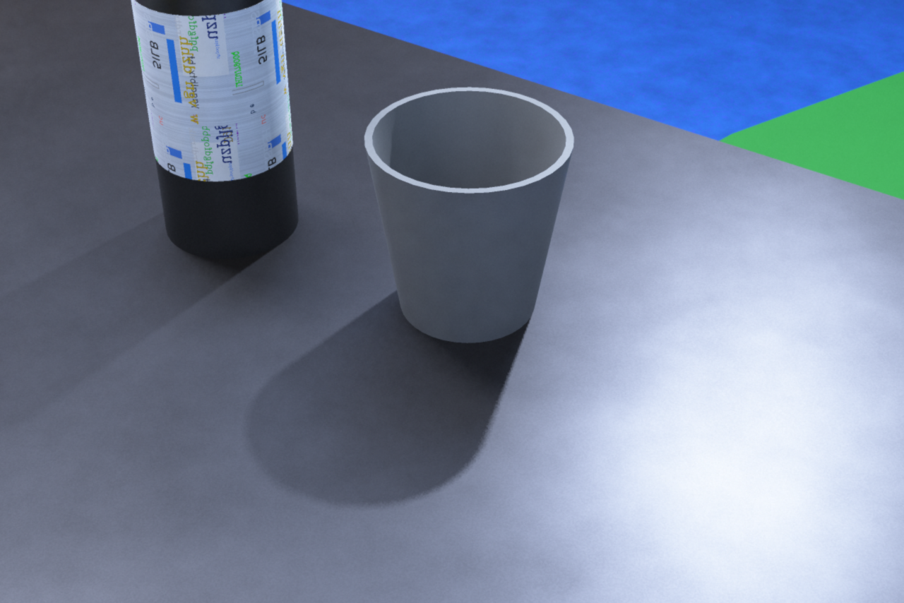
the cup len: 0.102 m
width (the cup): 0.071 m
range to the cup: 0.510 m
